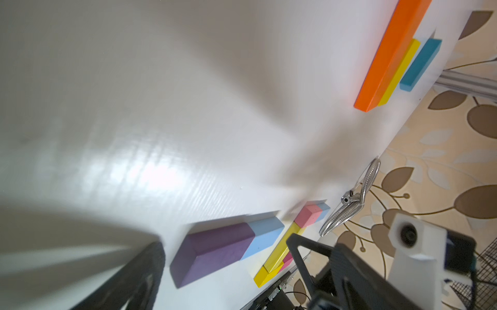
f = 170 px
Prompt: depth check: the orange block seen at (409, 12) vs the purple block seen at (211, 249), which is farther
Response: The orange block.

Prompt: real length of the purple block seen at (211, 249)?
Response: 2.5 in.

